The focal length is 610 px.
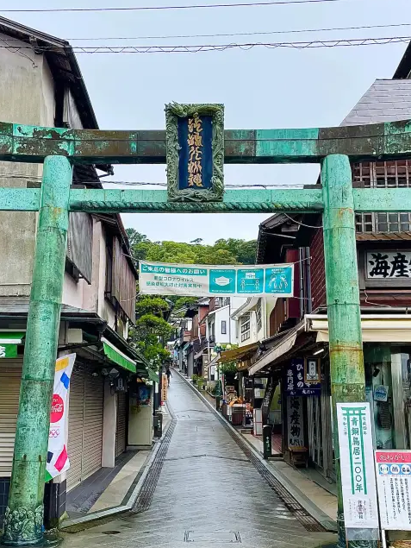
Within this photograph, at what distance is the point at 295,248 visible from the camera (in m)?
20.1

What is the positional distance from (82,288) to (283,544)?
29.0 feet

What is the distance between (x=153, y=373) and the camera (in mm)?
26604

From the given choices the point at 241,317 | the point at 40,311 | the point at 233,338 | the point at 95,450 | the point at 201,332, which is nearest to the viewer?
the point at 40,311

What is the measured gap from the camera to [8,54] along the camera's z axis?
1289cm

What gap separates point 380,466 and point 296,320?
10.8 m

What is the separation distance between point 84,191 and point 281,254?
1321cm

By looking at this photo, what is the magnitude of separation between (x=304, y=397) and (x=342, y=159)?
505 inches

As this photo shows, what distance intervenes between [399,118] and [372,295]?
4.37 metres

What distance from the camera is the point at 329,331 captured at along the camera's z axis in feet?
34.1

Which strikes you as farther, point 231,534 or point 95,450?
point 95,450

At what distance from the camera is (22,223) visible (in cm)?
1220

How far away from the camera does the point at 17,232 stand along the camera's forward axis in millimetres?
12141

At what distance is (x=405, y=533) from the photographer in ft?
31.4

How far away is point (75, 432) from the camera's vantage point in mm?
15149

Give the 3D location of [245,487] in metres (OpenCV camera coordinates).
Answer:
(1.12, 5.87, 16.91)

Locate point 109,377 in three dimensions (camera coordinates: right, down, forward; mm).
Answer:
(-2944, 3183, 18837)

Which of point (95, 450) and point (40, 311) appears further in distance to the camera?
point (95, 450)

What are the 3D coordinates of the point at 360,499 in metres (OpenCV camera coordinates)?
(2.39, 3.47, 9.47)

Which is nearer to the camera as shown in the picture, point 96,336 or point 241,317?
point 96,336

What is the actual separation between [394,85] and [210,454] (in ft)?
51.2

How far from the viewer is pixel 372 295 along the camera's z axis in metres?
13.7

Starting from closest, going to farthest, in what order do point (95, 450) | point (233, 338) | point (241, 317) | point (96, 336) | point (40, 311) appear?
point (40, 311) < point (96, 336) < point (95, 450) < point (241, 317) < point (233, 338)
